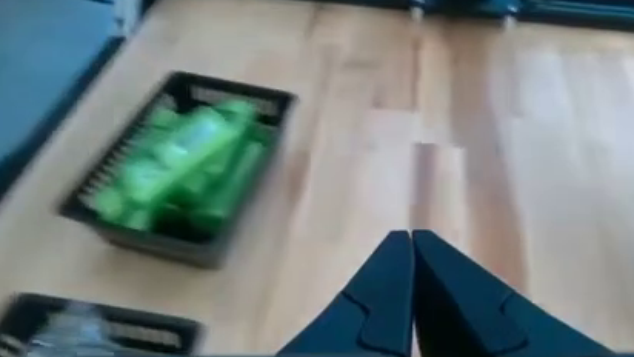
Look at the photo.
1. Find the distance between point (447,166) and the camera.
About 42.2 cm.
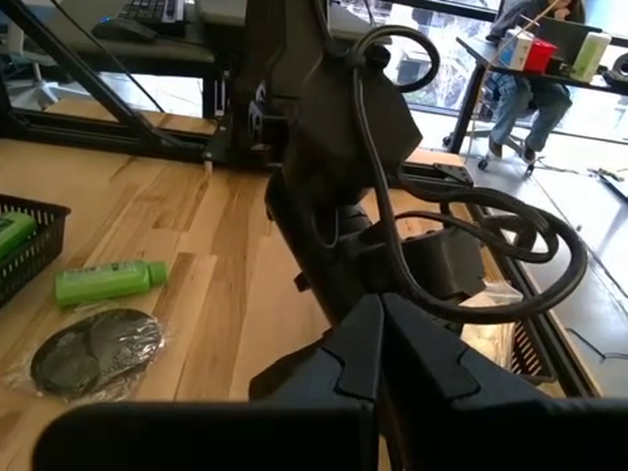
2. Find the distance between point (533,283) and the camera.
About 51.0 cm.
